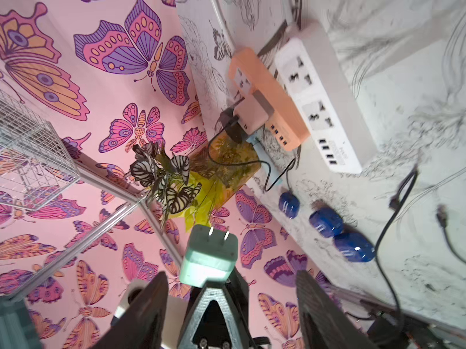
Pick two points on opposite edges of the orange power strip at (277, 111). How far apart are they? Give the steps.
Real size ≈ 15.5 cm
Opposite edges: (234, 55), (301, 142)
Apparent size = √((301 − 234)² + (142 − 55)²) = 110 px
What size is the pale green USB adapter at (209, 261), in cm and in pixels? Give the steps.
Real size ≈ 5.1 cm
Opposite edges: (202, 287), (218, 230)
Apparent size = √((218 − 202)² + (287 − 230)²) = 59 px
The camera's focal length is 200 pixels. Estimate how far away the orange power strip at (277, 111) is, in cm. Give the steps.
Depth = focal length × real size ÷ apparent size = 200 × 15.5 ÷ 110 = 28.2 cm
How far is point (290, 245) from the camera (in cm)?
82.0
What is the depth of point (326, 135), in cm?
23.4
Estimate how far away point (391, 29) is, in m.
0.15
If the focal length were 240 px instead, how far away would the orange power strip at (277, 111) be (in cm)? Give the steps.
Depth = focal length × real size ÷ apparent size = 240 × 15.5 ÷ 110 = 33.8 cm
